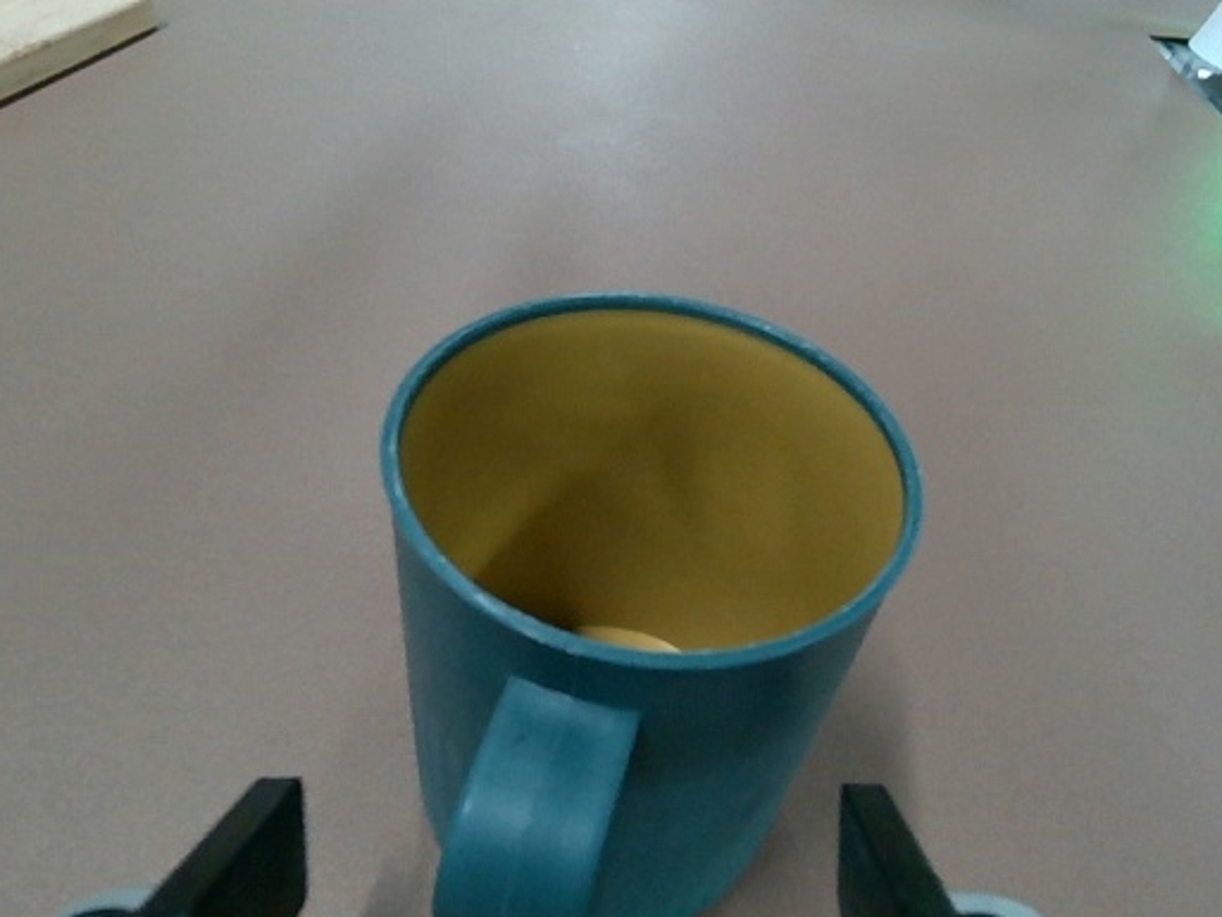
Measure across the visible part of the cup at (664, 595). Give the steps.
Actual size ≈ 11.1 cm
Edges: (630, 294), (701, 909)
Size in the image = √((701 - 630)² + (909 - 294)²) = 619 px
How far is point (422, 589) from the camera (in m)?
0.124
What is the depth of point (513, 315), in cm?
15.4
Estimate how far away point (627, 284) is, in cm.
34.9
